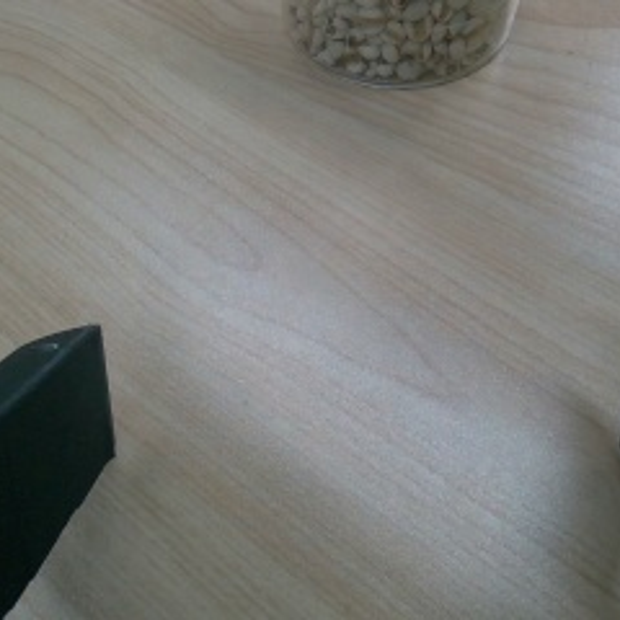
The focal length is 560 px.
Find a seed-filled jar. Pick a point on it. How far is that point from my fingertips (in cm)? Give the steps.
Where the fingertips would meet: pixel (364, 343), depth ≈ 11.2 cm
Seed-filled jar: pixel (406, 40), depth ≈ 18.2 cm
Ahead = object depth - fingertip depth = 18.2 - 11.2 = 7.0 cm
Right of the fingertips ≈ 1.9 cm
Down from the fingertips ≈ -9.4 cm
Distance = sqrt(ahead^2 + right^2 + down^2) = sqrt(7.0^2 + 1.9^2 + (-9.4)^2) = 11.9 cm
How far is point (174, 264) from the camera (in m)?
0.16
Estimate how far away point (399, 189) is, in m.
0.17
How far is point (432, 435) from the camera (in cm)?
13.5
